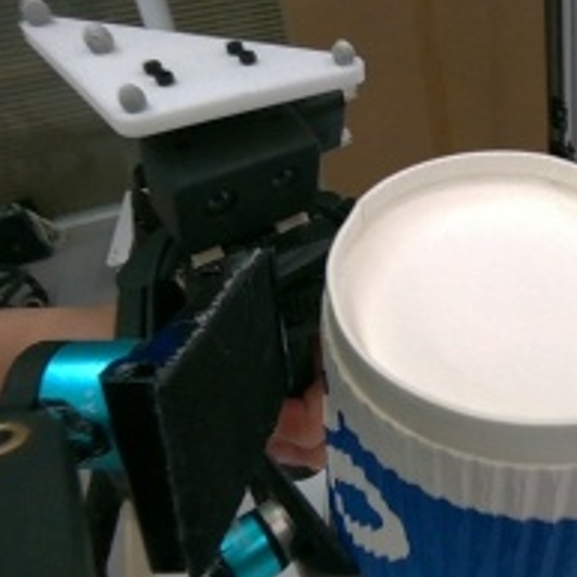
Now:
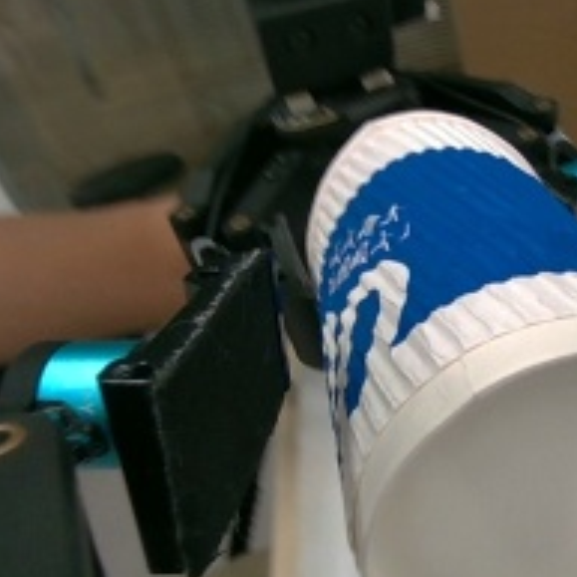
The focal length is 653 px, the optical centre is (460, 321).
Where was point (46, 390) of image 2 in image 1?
on the gripper
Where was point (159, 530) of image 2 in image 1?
on the gripper
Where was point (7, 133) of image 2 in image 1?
out of view
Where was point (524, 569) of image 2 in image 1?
out of view
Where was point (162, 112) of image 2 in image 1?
out of view
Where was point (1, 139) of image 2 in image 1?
out of view
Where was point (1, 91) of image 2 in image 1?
out of view
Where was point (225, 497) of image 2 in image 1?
on the gripper
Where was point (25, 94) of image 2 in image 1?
out of view
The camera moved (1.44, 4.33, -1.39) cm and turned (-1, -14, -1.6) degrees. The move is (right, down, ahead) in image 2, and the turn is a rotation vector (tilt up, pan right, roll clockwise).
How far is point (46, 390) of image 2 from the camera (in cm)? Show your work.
Match in image 1: it moves with the camera, so can't triangulate
Depth: about 7.6 cm
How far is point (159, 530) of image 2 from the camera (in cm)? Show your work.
Match in image 1: it moves with the camera, so can't triangulate
Depth: about 7.3 cm
